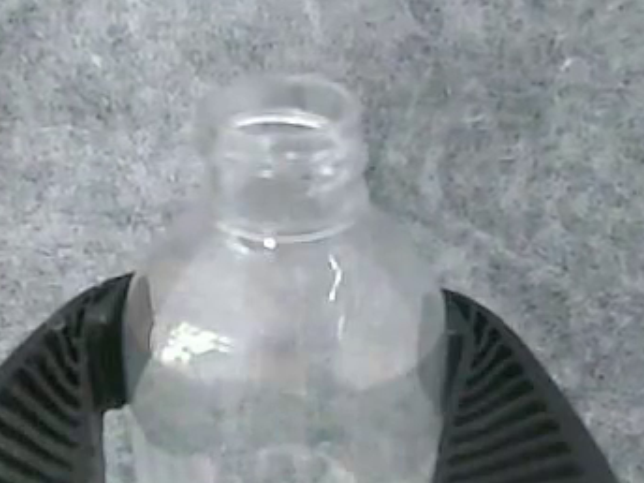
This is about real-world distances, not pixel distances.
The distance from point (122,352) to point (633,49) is 0.125 meters.
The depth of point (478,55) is 0.181 meters.
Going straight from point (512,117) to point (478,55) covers 0.015 meters.
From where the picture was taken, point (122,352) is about 0.127 meters away.
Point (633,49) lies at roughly 0.181 meters from the camera.
